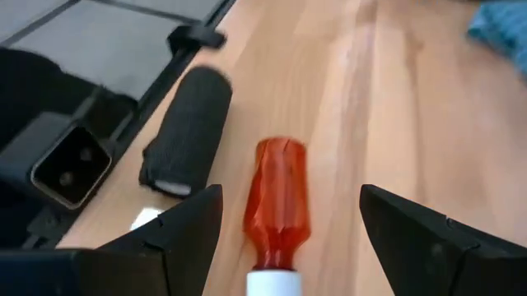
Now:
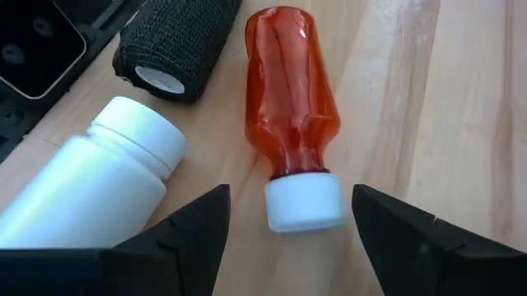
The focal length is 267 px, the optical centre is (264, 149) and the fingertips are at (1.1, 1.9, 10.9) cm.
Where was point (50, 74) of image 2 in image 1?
[85, 186]
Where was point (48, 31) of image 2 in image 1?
[88, 157]
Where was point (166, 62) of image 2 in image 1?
[179, 176]
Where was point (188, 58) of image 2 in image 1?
[194, 171]
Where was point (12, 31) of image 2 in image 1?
[67, 163]
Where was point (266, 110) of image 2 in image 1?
[259, 217]
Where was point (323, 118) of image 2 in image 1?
[298, 229]
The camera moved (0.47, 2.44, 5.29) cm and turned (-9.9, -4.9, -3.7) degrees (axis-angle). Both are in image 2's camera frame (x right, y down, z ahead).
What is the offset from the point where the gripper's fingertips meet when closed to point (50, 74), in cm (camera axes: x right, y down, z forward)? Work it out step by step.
Match in image 1: (85, 186)
Lens distortion: small
Without the rotation = (85, 186) rotated by (9.9, 4.9, 3.7) degrees = (117, 129)
Disparity in x = 117 - 50 = 67 px
Pixels from centre = 117 - 264 = -147 px
Depth = (focal length * move right - pixels from centre * move ahead) / disparity = (267 * 0.47 - (-147) * 5.29) / 67 = (125.49 - (-777.63)) / 67 = 903.12 / 67 = 13.5 cm
Right of the camera: about -11.0 cm
Down from the camera: about -3.8 cm
Offset = (right, down, depth) - fingertips = (-11.0, -3.8, 13.5) - (1.1, 1.9, 10.9) = (-12.1, -5.7, 2.6) cm
Is that point where the fingertips would close? no
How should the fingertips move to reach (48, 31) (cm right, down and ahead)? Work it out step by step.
Match in image 1: (88, 157)
Lens distortion: small
Without the rotation = (88, 157) rotated by (9.9, 4.9, 3.7) degrees = (118, 101)
Disparity in x = 118 - 48 = 70 px
Pixels from centre = 118 - 264 = -146 px
Depth = (focal length * move right - pixels from centre * move ahead) / disparity = (267 * 0.47 - (-146) * 5.29) / 70 = (125.49 - (-772.34)) / 70 = 897.83 / 70 = 12.8 cm
Right of the camera: about -10.5 cm
Down from the camera: about -5.7 cm
Offset = (right, down, depth) - fingertips = (-10.5, -5.7, 12.8) - (1.1, 1.9, 10.9) = (-11.6, -7.6, 1.9) cm
Is that point where the fingertips would close? no
